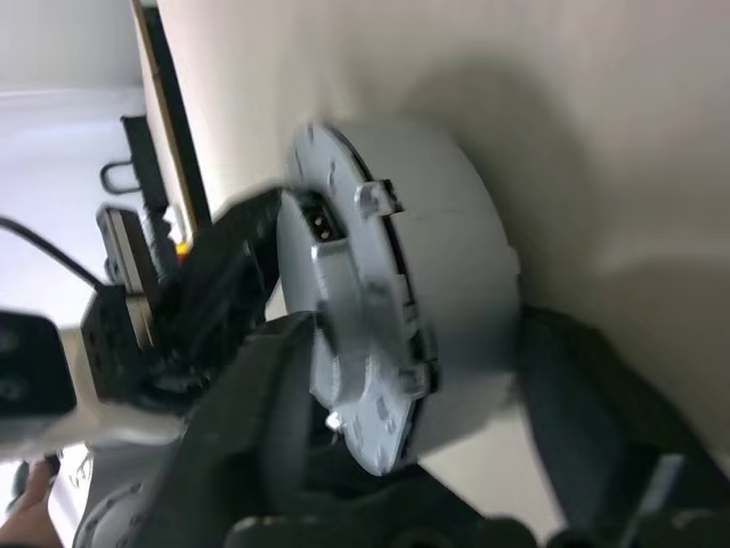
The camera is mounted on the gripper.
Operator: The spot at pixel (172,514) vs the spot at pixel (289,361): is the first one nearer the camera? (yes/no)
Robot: yes
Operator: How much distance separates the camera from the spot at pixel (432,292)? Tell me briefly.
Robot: Maybe 8.5 cm.
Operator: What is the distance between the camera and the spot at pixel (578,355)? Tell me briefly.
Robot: 8.0 cm or so.
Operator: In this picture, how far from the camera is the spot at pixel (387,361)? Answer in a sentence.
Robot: That's 9.4 cm.
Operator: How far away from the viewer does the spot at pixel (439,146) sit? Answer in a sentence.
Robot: It's about 10.1 cm away.
